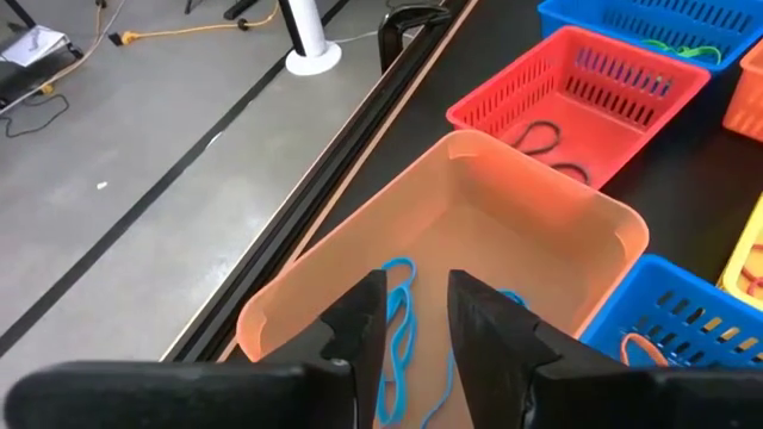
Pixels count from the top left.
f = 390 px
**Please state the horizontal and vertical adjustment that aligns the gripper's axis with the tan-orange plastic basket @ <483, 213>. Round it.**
Shift 6 centimeters right and 4 centimeters down.

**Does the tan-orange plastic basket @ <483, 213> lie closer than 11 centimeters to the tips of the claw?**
Nope

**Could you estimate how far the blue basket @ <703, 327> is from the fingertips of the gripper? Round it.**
Around 18 centimeters to the blue basket @ <703, 327>.

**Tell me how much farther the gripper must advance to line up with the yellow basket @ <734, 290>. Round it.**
Approximately 6 centimeters.

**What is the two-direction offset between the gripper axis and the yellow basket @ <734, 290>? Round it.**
You'd move 15 centimeters right and 4 centimeters down.

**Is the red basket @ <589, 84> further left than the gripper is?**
Nope

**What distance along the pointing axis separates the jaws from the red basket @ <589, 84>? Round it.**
25 centimeters or so.

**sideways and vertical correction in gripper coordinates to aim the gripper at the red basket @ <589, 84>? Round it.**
It's 16 centimeters right and 5 centimeters up in the gripper's frame.

